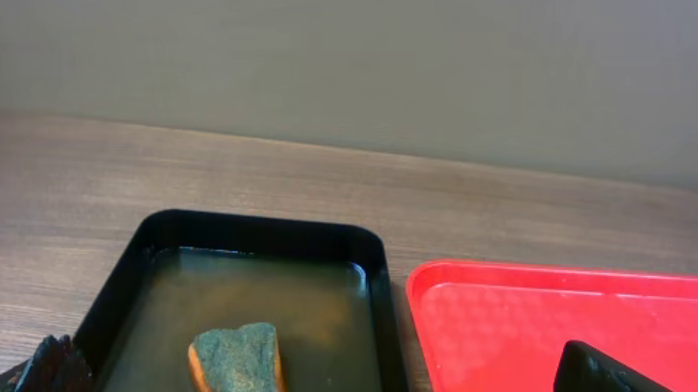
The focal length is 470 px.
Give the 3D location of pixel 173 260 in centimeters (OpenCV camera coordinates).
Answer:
(-14.0, 5.1, 36.6)

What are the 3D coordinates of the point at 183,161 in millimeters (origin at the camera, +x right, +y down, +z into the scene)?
(-189, -39, 526)

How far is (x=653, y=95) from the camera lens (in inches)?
23.80

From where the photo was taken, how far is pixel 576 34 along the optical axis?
0.565m

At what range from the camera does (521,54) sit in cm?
57.4

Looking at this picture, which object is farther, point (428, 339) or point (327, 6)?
point (327, 6)

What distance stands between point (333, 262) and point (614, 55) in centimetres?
44.0

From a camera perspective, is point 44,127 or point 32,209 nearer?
point 32,209

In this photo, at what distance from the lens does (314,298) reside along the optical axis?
0.355 meters

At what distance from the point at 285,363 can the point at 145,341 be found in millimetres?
91

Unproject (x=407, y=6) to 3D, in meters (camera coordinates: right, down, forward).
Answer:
(0.065, -0.216, 0.542)

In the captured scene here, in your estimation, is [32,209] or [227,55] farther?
[227,55]

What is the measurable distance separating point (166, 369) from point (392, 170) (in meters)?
0.370

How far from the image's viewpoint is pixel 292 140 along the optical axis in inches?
24.36

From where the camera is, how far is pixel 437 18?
1.805 feet

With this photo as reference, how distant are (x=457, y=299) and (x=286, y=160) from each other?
27.6cm

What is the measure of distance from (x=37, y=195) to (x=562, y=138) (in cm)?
61.3

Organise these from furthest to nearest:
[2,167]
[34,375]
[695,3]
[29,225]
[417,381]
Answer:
1. [695,3]
2. [2,167]
3. [29,225]
4. [417,381]
5. [34,375]

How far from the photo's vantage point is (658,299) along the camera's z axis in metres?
0.423

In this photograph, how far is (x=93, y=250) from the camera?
1.222 feet

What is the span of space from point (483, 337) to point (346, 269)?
118mm

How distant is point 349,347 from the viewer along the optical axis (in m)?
0.319

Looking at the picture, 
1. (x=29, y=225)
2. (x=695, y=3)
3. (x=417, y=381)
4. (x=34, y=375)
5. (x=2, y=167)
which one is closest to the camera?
(x=34, y=375)
